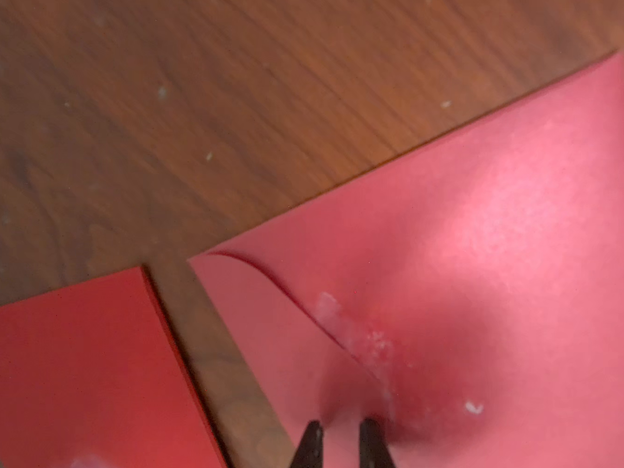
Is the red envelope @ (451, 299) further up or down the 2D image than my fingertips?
The red envelope @ (451, 299) is further up in the 2D image.
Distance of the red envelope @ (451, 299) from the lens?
The red envelope @ (451, 299) lies at roughly 0.081 meters from the camera.
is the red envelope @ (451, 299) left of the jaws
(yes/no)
No
